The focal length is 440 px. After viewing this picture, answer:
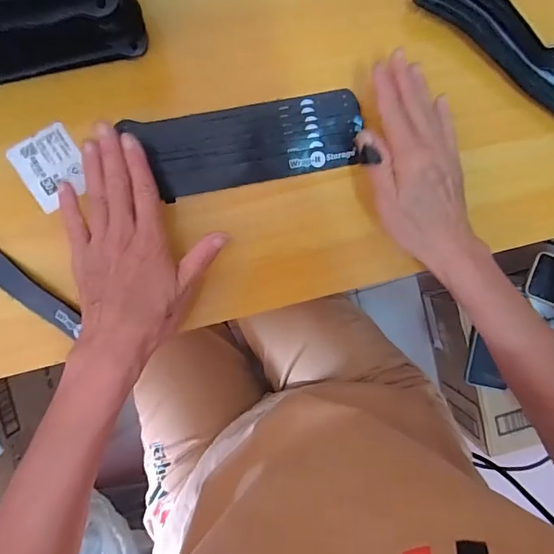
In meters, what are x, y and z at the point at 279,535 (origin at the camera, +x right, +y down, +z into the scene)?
(0.002, 0.149, 0.263)

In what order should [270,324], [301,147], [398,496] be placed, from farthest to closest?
1. [270,324]
2. [301,147]
3. [398,496]

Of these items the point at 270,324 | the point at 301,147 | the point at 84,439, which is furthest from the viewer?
the point at 270,324

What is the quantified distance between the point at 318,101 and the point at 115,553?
0.63 meters

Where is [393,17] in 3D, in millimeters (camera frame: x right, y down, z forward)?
(100, -223, 366)

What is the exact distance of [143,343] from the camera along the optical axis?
0.31 meters

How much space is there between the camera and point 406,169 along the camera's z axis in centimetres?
31.2

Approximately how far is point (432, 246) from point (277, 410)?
199 millimetres

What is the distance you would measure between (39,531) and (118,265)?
170 millimetres

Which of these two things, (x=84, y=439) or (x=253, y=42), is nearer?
(x=84, y=439)

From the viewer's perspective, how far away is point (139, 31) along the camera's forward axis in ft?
1.11

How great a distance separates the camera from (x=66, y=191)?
0.34m

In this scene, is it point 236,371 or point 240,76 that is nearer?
point 240,76

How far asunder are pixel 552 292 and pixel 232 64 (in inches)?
25.16

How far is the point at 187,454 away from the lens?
0.47 m

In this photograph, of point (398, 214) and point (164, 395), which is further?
point (164, 395)

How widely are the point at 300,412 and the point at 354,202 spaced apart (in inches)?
7.38

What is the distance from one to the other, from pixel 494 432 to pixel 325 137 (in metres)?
0.60

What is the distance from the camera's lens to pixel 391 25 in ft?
1.21

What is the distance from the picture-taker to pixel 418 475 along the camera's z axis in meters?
0.29

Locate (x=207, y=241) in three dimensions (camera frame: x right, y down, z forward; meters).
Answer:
(-0.049, -0.026, 0.324)

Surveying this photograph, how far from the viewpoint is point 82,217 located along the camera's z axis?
33.8 centimetres

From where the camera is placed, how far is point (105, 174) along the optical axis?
0.33m
